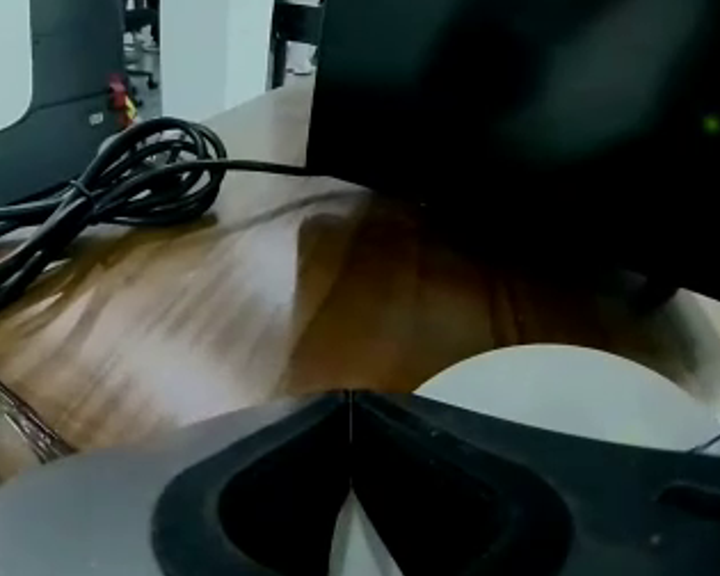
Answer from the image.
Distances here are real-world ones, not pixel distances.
Q: Work out how far point (129, 387) is from point (366, 72).
A: 20.2 centimetres
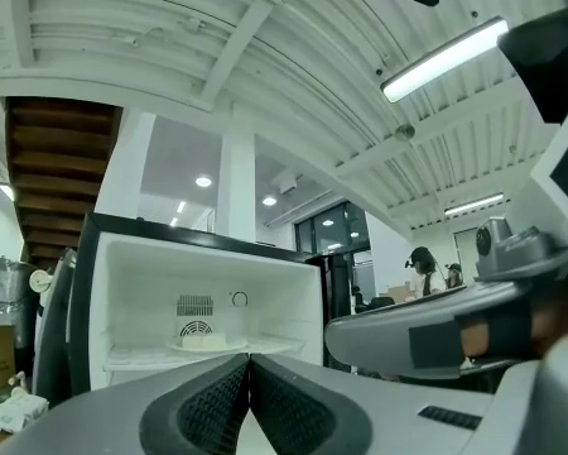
Q: Work out how far point (193, 279) is from point (115, 176).
A: 134.3 centimetres
